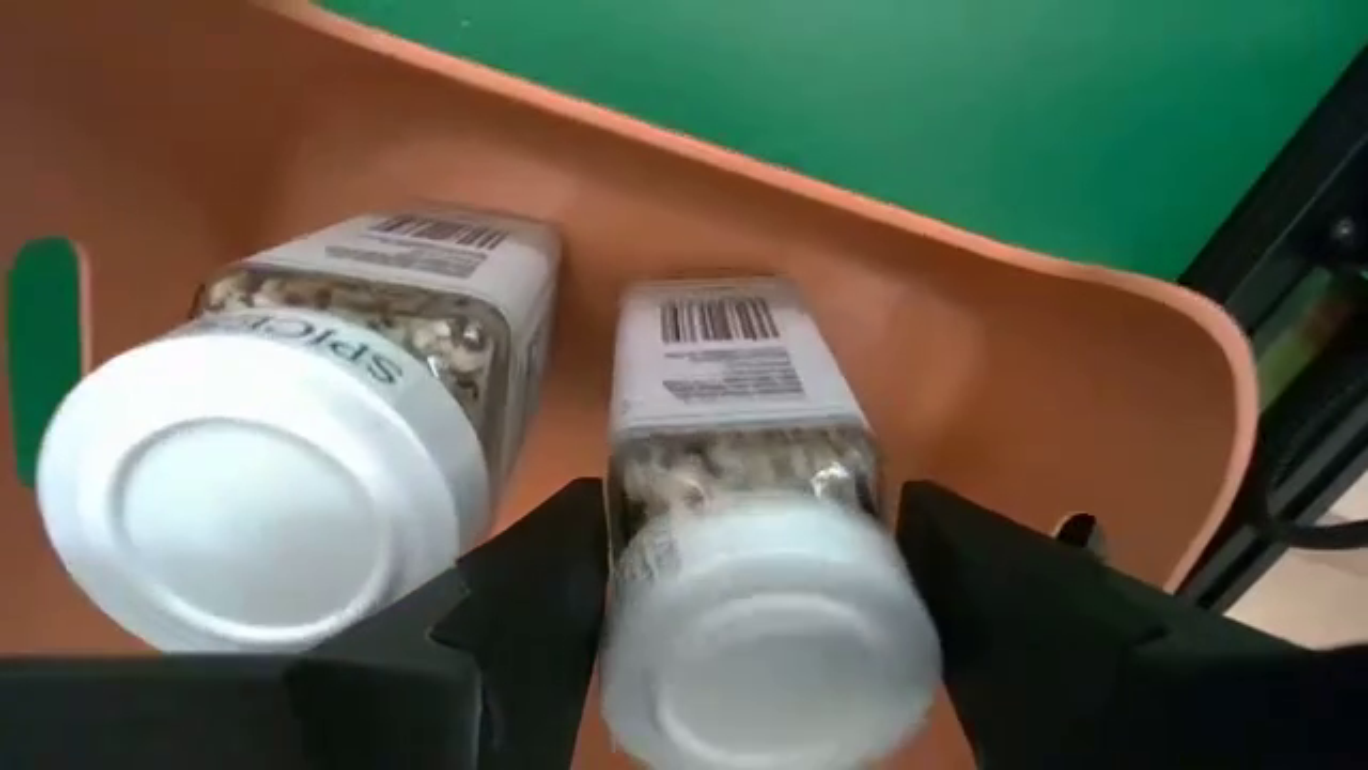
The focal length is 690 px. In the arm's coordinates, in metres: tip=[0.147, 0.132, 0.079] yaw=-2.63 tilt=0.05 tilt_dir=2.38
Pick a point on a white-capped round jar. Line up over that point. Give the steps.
White-capped round jar: pixel (736, 407)
Where the gripper would land: (759, 505)
Gap right in the picture ~ -0.004 m
Gap up in the picture ~ 0.017 m
Picture right, in the arm's axes = (cos(yaw), sin(yaw)) = (cos(-2.63), sin(-2.63)) = (-0.872, -0.490)
Picture up, in the arm's axes = (-sin(yaw), cos(yaw)) = (0.490, -0.872)
Move = gap right * picture right + gap up * picture up = -0.004 * (-0.872, -0.490) + 0.017 * (0.490, -0.872) = (0.012, -0.013) m
Goal = tip + move = (0.147, 0.132) + (0.012, -0.013) = (0.159, 0.119) m
Length of the move = sqrt(0.012**2 + (-0.013)**2) = 0.018 m
Lined up before moving (within 0.02 m)? 0.018 < 0.02, so yes
